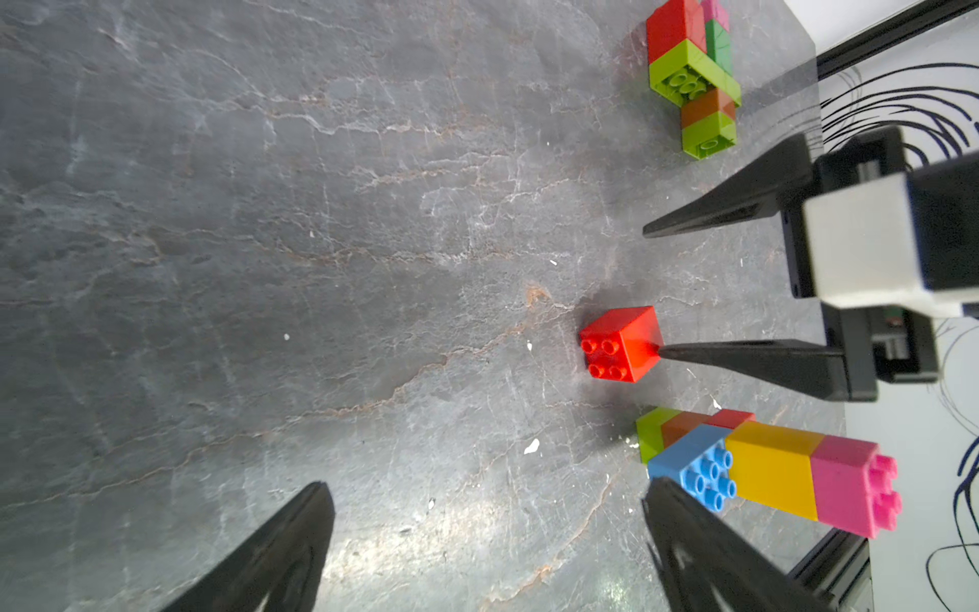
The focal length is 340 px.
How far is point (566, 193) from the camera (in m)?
0.226
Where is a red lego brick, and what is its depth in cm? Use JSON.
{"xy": [623, 338], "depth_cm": 19.9}
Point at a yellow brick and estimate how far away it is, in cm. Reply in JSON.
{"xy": [770, 473], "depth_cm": 18.5}
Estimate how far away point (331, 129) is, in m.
0.149
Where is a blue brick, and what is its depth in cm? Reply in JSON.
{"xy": [695, 462], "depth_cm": 18.5}
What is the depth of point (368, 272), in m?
0.154
